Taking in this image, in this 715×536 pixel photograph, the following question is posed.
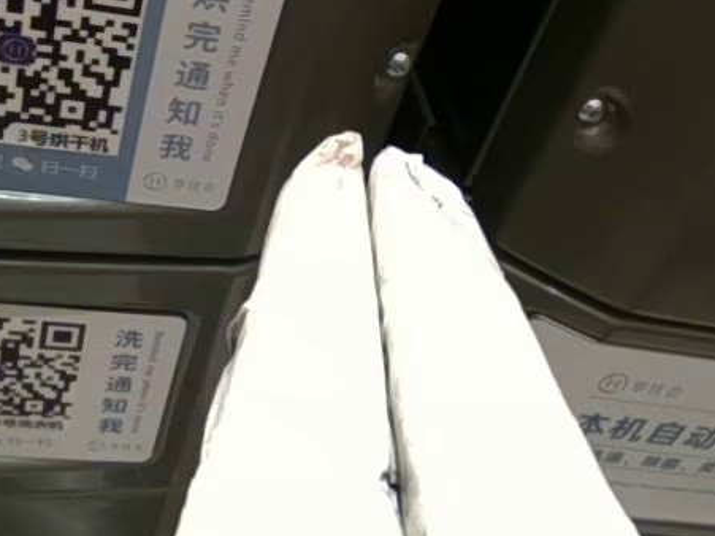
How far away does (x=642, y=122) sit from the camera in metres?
0.330

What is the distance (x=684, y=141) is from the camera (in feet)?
1.075

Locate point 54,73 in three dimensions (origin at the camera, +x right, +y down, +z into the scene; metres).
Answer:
(-0.079, -0.050, 0.267)

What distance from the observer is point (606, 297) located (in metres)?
0.369

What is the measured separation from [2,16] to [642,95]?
18.8 centimetres

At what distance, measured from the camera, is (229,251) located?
32.7 centimetres

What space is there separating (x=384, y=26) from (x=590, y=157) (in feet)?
0.291

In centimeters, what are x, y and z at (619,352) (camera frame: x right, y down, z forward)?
(9.3, 3.0, 38.7)

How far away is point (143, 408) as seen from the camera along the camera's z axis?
14.86 inches

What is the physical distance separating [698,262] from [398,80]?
120 mm

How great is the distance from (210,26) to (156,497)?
22.7cm

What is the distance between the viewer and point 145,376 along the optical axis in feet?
1.198

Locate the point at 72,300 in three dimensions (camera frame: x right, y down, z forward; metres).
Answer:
(-0.091, 0.010, 0.329)

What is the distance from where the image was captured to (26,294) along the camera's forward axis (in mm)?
323

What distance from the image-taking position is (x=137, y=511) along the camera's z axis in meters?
0.431

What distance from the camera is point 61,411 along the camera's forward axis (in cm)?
37.0
